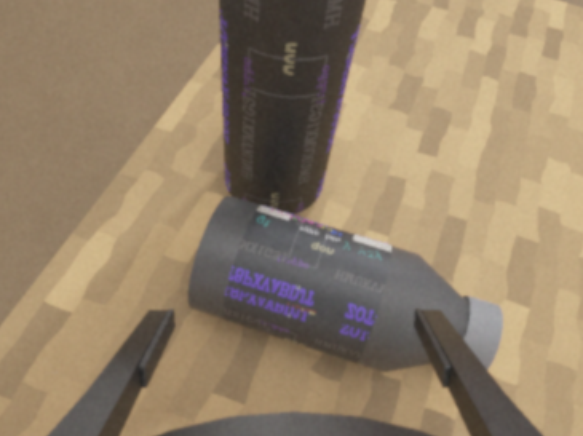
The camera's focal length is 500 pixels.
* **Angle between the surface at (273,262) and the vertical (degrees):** 70
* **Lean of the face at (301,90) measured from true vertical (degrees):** 0
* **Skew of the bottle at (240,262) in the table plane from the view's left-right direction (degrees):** 17
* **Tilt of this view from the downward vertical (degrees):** 35
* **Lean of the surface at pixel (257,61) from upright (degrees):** 0
